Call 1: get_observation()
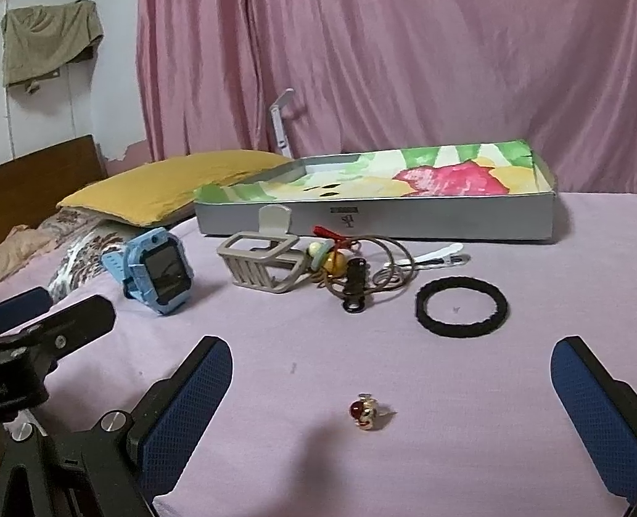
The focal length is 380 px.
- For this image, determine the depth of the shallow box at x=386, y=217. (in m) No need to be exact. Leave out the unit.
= 0.29
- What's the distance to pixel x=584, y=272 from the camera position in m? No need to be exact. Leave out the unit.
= 0.20
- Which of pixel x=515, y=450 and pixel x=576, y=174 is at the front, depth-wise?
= pixel x=515, y=450
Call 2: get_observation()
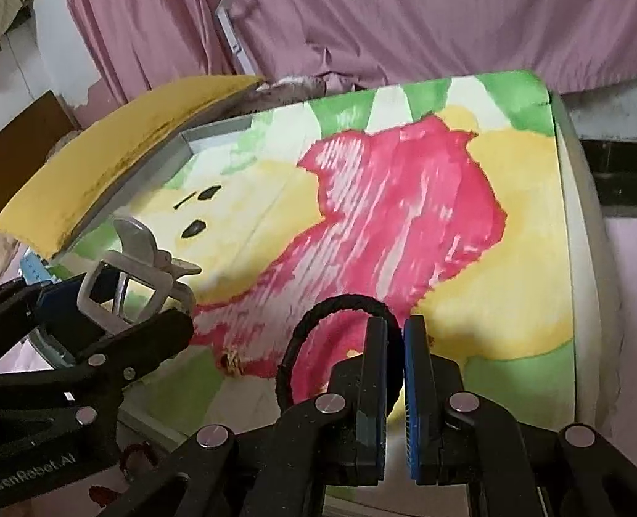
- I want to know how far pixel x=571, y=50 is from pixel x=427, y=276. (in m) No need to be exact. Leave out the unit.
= 1.26
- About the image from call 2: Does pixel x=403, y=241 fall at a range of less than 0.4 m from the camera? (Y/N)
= Y
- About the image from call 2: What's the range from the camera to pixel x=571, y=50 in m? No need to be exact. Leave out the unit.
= 0.90
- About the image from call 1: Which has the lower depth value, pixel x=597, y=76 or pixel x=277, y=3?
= pixel x=597, y=76
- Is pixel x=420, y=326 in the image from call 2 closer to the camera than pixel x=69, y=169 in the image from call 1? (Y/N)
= Y
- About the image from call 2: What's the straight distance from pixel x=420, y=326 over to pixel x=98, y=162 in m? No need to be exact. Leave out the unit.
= 0.73
